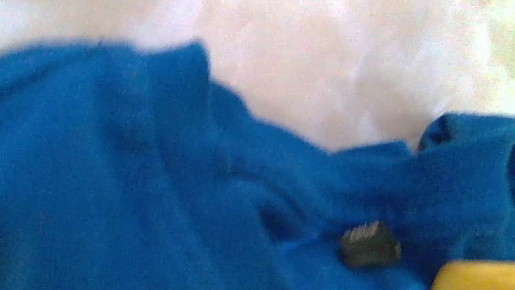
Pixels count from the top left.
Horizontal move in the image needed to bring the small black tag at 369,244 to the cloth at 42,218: left.
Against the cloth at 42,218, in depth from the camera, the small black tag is farther.
